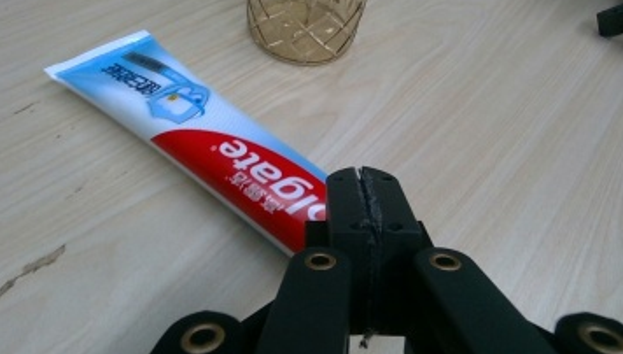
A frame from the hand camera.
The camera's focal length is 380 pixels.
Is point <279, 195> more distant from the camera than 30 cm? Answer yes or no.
no
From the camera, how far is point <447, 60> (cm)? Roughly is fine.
26 cm
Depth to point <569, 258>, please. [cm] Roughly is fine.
20 cm
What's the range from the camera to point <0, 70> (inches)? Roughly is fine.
8 in
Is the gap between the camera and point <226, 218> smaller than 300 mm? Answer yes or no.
yes
